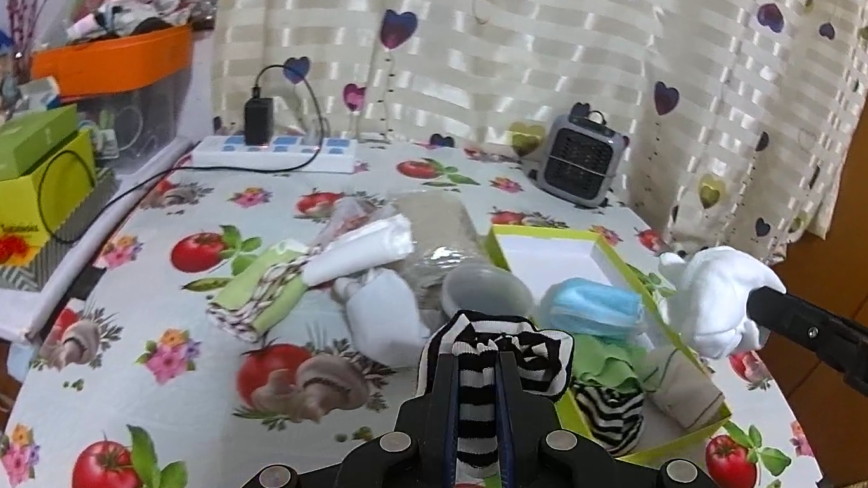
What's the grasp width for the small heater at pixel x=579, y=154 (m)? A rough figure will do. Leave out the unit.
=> 0.12
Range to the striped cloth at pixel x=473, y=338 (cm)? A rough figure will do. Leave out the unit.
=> 14
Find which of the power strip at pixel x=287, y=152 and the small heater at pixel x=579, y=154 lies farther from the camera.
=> small heater
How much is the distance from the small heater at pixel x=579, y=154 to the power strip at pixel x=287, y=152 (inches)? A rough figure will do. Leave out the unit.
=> 17
